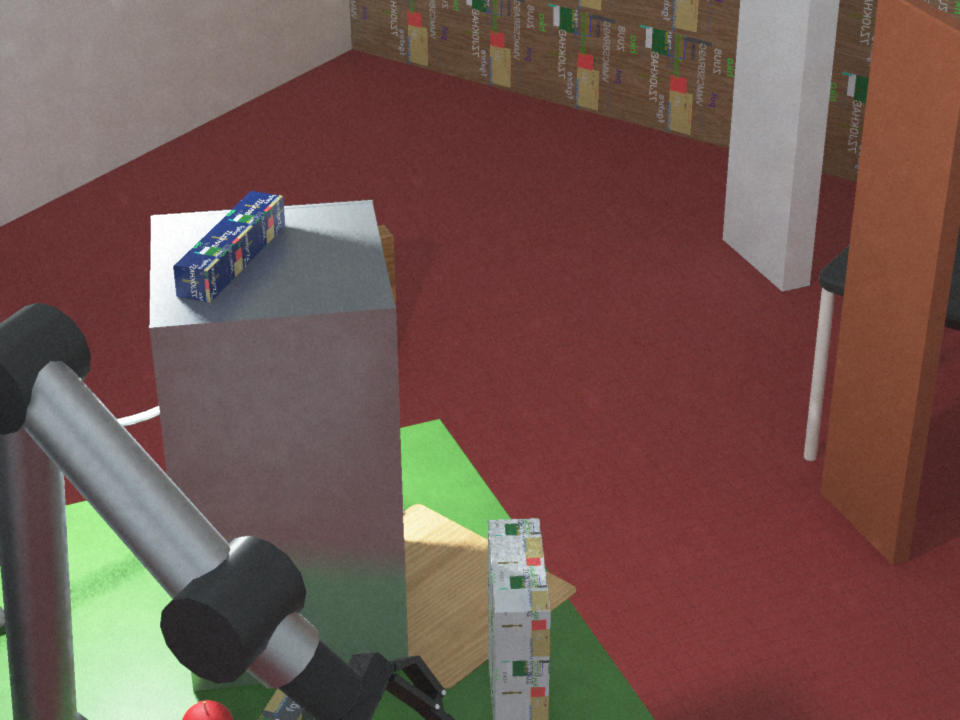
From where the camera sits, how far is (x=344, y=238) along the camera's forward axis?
2010 mm

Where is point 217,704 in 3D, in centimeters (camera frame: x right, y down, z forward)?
(-29.8, 39.1, 201.3)

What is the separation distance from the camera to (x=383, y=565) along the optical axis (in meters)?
2.050

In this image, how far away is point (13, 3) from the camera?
472.0cm

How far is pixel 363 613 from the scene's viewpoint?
208.2cm

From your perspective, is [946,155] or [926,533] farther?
[926,533]

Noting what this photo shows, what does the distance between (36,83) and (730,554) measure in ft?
7.945

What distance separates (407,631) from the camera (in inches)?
82.94

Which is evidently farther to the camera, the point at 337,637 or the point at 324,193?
the point at 324,193

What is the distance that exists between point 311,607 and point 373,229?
0.446 metres

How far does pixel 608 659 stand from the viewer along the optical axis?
215.2 centimetres

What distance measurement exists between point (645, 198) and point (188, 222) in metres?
3.118

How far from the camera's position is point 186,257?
74.48 inches

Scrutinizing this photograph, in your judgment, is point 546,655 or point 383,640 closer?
point 546,655

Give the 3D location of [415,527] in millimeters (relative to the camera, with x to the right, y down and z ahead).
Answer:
(-87, 225, 2376)

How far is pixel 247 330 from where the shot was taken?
6.107ft

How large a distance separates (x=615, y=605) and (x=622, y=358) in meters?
0.937
